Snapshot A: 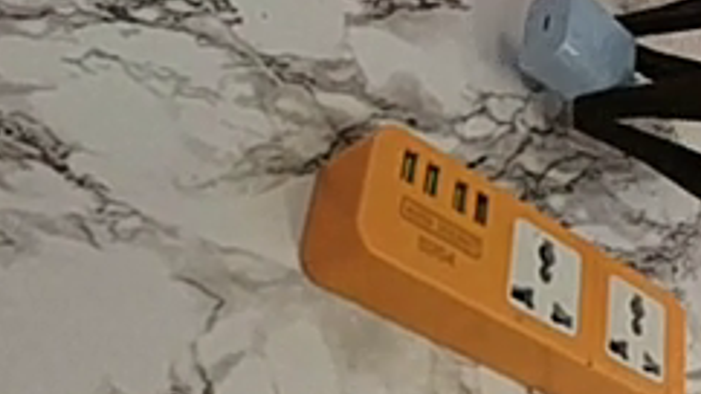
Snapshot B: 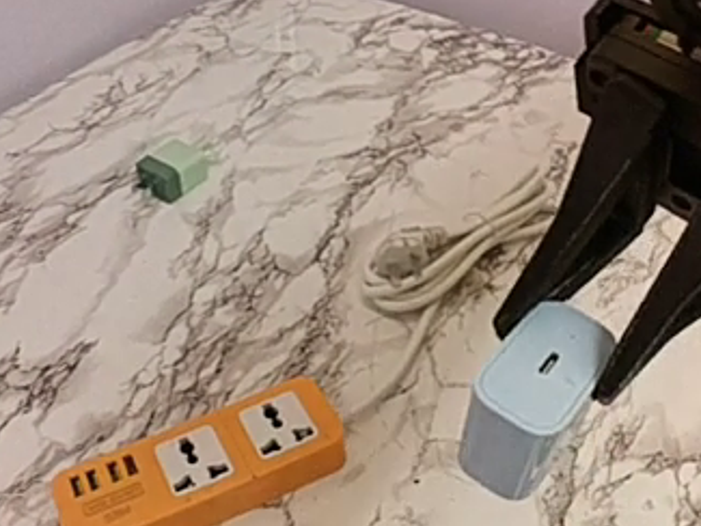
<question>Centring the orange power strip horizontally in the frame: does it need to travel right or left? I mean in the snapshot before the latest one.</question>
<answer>left</answer>
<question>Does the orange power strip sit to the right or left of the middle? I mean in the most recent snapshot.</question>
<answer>left</answer>
